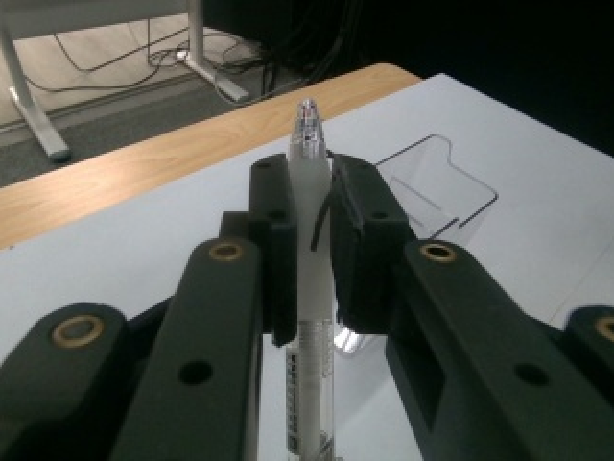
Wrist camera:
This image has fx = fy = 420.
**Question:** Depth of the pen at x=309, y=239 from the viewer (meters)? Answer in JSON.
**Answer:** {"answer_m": 0.10}

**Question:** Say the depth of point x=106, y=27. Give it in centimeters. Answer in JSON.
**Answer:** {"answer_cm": 207}

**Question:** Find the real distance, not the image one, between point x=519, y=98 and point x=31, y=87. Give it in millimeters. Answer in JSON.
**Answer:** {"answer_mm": 1749}

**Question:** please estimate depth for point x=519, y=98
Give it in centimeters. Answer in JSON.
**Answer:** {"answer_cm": 119}

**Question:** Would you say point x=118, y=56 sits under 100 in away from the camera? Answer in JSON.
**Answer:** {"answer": true}

